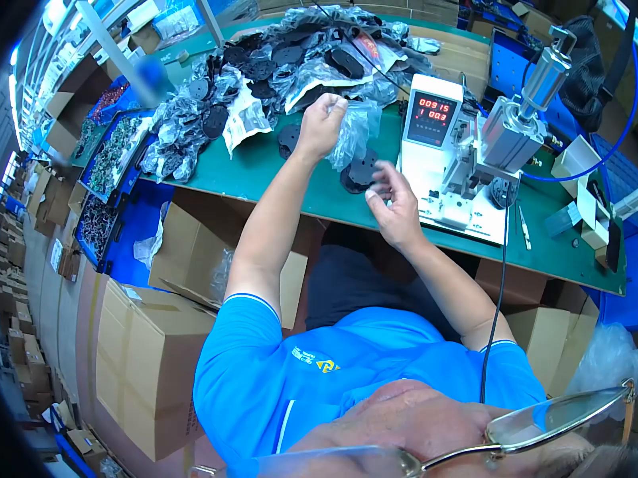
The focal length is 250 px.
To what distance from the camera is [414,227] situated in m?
0.38

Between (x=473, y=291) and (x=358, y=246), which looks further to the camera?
(x=358, y=246)

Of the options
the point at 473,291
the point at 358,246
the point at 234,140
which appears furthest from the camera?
the point at 358,246

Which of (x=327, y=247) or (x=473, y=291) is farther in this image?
(x=327, y=247)

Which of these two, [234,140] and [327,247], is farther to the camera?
[327,247]

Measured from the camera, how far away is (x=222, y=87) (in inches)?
24.94

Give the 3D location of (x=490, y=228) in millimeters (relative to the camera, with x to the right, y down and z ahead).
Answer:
(379, -23, 451)

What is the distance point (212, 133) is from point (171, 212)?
1.324ft

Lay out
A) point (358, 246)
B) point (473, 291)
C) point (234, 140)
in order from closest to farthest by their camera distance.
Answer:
point (473, 291) < point (234, 140) < point (358, 246)

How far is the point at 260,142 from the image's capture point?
660 millimetres

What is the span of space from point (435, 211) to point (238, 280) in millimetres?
409

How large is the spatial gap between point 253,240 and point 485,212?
1.619 ft

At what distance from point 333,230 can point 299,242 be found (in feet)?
0.96

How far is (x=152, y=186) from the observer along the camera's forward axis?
1.08 m

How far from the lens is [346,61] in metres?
0.54

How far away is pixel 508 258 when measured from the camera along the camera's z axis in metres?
0.46

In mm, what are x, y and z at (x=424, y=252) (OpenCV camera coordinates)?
(175, 23, 381)

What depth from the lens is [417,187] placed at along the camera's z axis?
20.95 inches

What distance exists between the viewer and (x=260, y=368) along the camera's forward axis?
23.7 cm

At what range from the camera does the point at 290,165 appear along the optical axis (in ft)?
1.36

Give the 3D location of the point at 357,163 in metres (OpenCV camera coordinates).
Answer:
(0.088, -0.178, 0.558)

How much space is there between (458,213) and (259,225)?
1.279 feet

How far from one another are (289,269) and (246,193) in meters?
0.36
